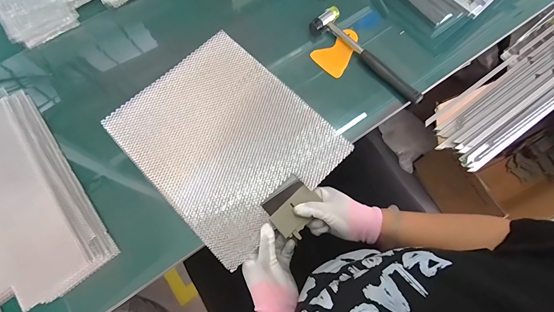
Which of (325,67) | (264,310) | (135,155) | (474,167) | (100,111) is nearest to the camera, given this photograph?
(264,310)

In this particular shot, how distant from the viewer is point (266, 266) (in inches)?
16.35

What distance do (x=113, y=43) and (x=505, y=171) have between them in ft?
4.840

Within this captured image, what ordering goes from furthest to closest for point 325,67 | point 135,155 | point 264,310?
point 325,67 > point 135,155 > point 264,310

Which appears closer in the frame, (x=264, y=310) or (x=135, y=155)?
(x=264, y=310)

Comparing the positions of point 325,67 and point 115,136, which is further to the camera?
point 325,67

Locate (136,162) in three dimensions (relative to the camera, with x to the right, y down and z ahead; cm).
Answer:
(-22.9, 1.0, 48.1)

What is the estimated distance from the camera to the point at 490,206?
754mm

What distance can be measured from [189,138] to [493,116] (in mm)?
744

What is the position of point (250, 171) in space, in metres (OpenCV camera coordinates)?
(-0.044, 0.025, 0.480)

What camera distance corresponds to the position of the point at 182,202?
18.07 inches

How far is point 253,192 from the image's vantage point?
469mm

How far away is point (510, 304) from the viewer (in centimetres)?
23.0

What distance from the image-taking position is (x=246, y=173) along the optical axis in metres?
0.479

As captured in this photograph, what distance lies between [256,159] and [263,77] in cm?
15.3

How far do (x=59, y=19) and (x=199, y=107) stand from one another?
1.045 feet

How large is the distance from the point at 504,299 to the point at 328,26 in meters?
0.495

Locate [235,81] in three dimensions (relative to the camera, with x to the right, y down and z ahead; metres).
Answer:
(-0.075, -0.134, 0.531)

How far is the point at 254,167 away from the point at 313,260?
0.255 meters

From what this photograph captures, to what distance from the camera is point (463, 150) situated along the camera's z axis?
661 millimetres

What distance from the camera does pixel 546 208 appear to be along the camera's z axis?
3.211ft

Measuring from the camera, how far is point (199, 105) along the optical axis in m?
0.523

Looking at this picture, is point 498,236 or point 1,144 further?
point 1,144
